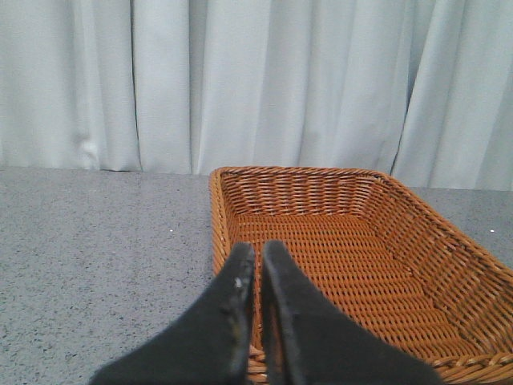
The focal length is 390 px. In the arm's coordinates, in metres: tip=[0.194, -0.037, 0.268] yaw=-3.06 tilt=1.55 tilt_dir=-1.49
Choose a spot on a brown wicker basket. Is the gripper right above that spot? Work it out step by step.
Brown wicker basket: at (337, 265)
Going straight down, the gripper lands: below the picture
Gap right in the picture ≈ 0.107 m
Gap up in the picture ≈ 0.251 m
Picture right, in the arm's axes = (cos(yaw), sin(yaw)) = (cos(-3.06), sin(-3.06)) = (-0.997, -0.082)
Picture up, in the arm's axes = (-sin(yaw), cos(yaw)) = (0.082, -0.997)
Move = gap right × picture right + gap up × picture up = 0.107 × (-0.997, -0.082) + 0.251 × (0.082, -0.997) = (-0.086, -0.259) m
Target = tip + move = (0.194, -0.037) + (-0.086, -0.259) = (0.108, -0.296) m
Length of the move = √((-0.086)² + (-0.259)²) = 0.273 m
Lined up (within 0.02 m)? 0.273 ≥ 0.02, so no
